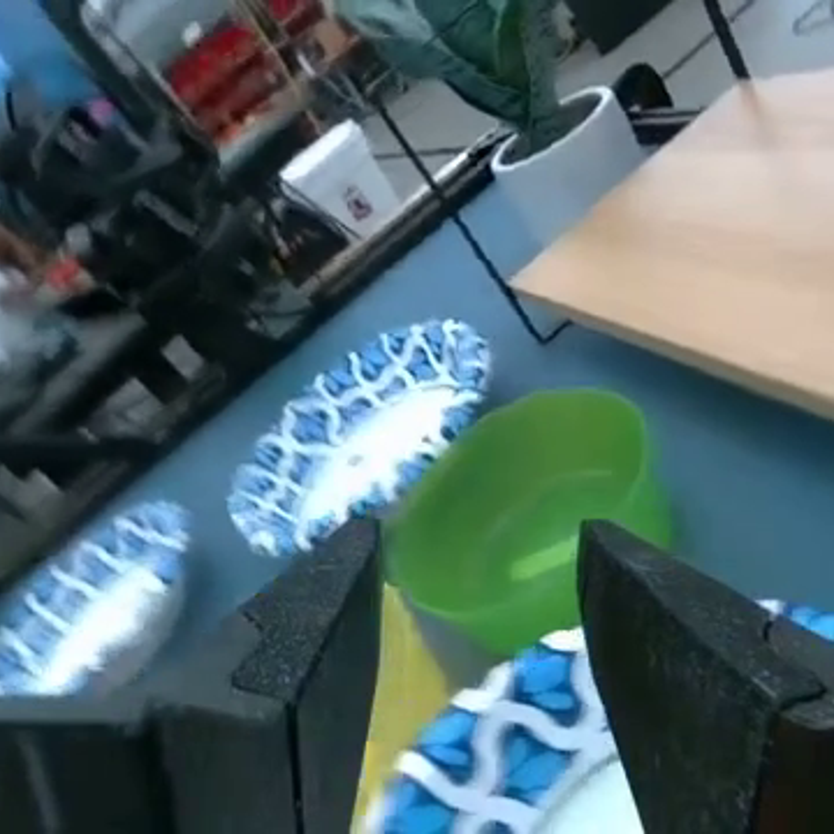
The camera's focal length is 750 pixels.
1. Is the tool center point of the end effector to the left of the patterned bowl @ (x=374, y=418)? Return a boolean.
false
2. Which way along the image's horizontal axis does the green bowl @ (x=545, y=471) need to go to meet the patterned bowl @ (x=374, y=418)? Reply with left or right.
left
3. Does a forward translation of 350 mm leave the gripper's fingertips short of the point level with the green bowl @ (x=545, y=471)? Return a boolean.
false
4. If the gripper picked up the green bowl @ (x=545, y=471), would it bring it closer to the camera or farther from the camera to place it at the patterned bowl @ (x=374, y=418)?
farther
